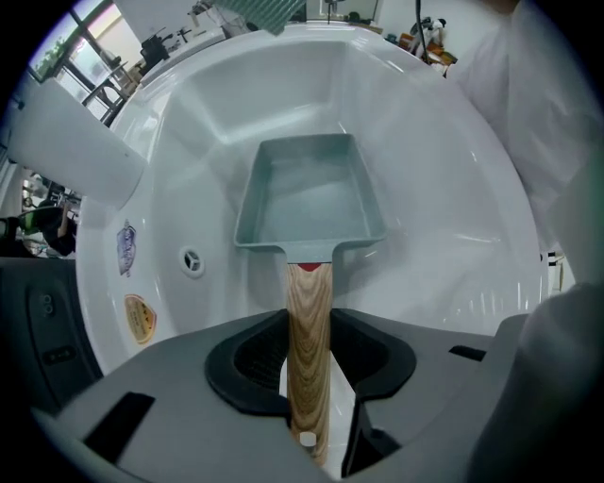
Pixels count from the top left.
what depth is the drain at pixel column 193, row 262 at
10.3 cm

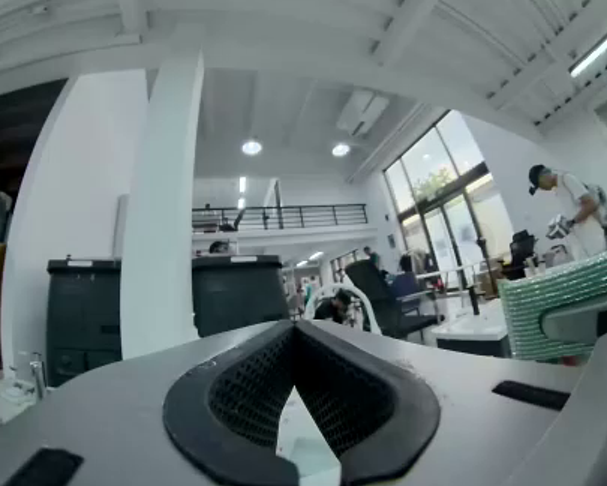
what depth is point column 147, row 146 at
79.4 cm

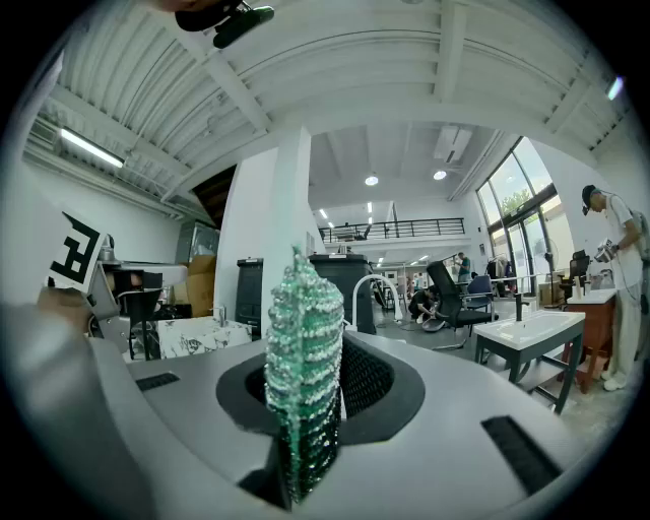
what depth is the glittering green strip at pixel column 302, row 355 at
5.6 cm

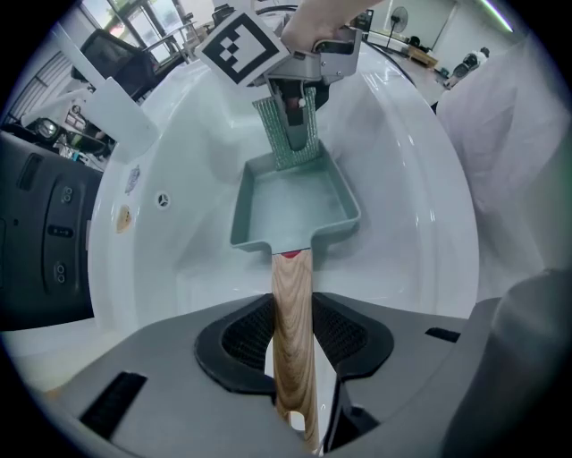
what depth is the square pale-green pan at pixel column 294, row 207 at
18.2 cm

